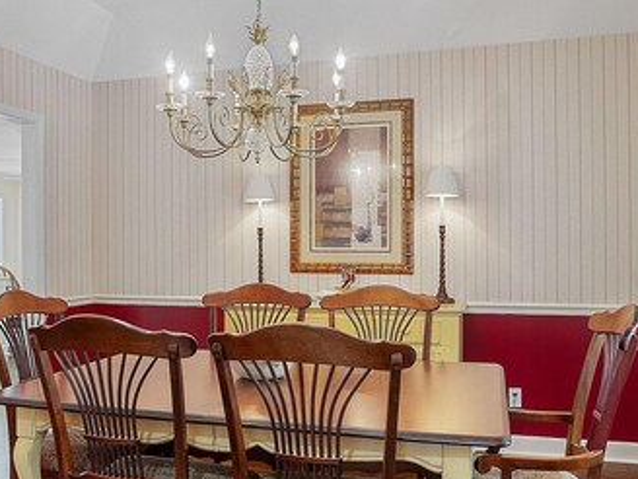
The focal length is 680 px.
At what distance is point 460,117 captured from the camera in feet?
13.6

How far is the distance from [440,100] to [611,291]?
4.90ft

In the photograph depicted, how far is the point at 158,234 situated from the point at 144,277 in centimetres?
32

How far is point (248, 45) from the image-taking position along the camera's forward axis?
4.36 m

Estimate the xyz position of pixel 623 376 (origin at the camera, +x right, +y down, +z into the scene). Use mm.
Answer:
(887, 403, 2017)

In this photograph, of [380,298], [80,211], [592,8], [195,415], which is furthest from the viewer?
[80,211]

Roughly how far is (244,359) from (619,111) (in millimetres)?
3104

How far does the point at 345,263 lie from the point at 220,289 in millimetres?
880

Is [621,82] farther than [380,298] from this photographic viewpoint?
Yes

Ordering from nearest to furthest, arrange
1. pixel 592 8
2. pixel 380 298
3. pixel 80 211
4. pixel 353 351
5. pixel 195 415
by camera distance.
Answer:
pixel 353 351
pixel 195 415
pixel 380 298
pixel 592 8
pixel 80 211

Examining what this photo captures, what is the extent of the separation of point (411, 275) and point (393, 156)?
2.43 feet

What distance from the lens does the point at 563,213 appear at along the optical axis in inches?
159

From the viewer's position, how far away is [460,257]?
13.6ft

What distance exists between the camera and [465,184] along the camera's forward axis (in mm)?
4155

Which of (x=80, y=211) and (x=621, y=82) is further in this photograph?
(x=80, y=211)

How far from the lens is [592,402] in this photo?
4026 millimetres

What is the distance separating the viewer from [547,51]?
4.03 m

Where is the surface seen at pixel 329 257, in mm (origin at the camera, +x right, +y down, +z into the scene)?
(63, 121, 4324)

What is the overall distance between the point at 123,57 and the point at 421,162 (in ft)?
7.08

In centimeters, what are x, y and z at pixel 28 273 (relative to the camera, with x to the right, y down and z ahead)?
(-188, 22, 427)

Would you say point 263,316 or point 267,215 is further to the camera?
point 267,215

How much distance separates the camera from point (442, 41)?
4.14m

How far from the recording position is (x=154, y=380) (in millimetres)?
2356
